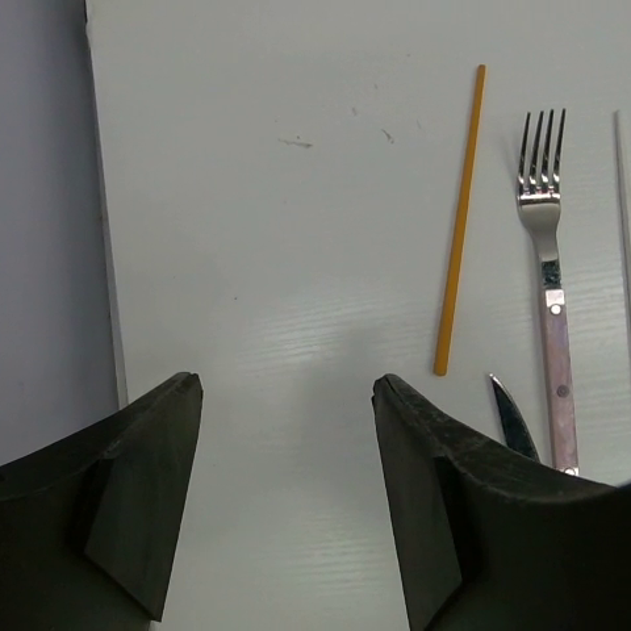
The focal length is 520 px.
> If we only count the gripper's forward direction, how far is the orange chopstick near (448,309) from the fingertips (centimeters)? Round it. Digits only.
11
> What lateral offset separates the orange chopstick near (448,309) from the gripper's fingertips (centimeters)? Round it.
9 to the right
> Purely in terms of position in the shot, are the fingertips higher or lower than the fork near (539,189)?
lower
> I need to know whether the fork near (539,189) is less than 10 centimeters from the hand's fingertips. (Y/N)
N
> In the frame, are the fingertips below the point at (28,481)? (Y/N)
N
